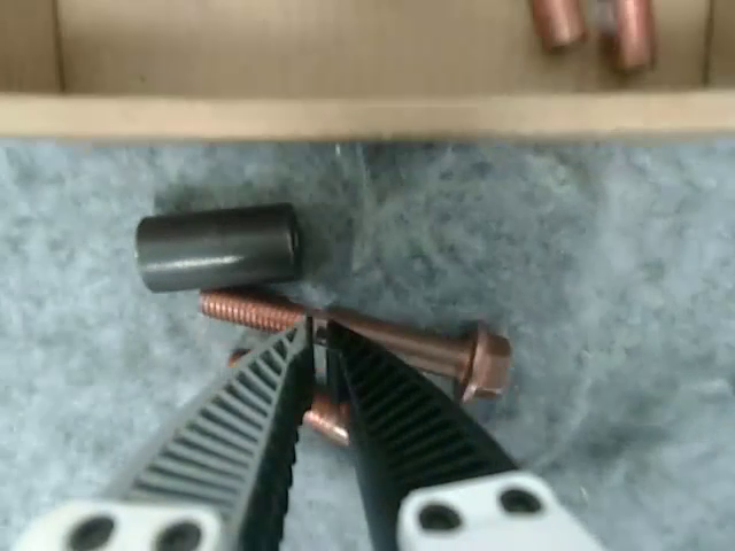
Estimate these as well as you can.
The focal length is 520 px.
Set the gripper width for the loose sleeve located at (217,246): how wide is it? Reply in plain English.
=> I'd estimate 0.8 inches.
From end to end, how long is the loose sleeve located at (217,246)? Reply in plain English.
=> around 1.6 inches
